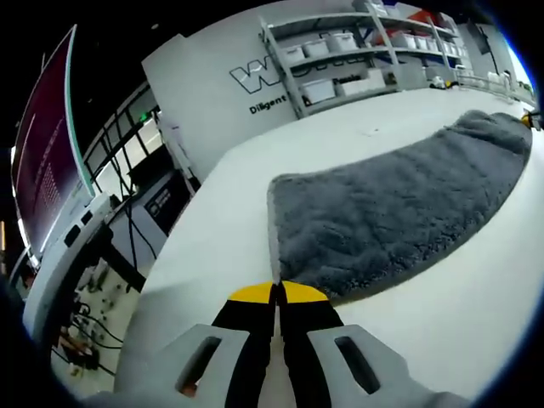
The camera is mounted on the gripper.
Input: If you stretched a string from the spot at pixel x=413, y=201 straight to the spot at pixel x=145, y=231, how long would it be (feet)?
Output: Just about 6.9 feet.
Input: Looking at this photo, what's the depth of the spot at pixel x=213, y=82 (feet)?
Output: About 6.4 feet.
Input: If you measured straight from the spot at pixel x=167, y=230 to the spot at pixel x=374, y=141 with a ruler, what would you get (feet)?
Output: Roughly 6.5 feet in a straight line.
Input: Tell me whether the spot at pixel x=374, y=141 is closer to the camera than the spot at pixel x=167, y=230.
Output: Yep.
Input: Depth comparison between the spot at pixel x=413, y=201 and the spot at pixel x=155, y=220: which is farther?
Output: I'd go with the spot at pixel x=155, y=220.
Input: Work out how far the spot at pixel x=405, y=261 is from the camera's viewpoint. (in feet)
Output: About 0.3 feet from the camera.
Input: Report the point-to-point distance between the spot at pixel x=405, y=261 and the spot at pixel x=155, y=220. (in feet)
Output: Approximately 6.6 feet.
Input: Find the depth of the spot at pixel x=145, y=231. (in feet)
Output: I'd estimate 5.1 feet.
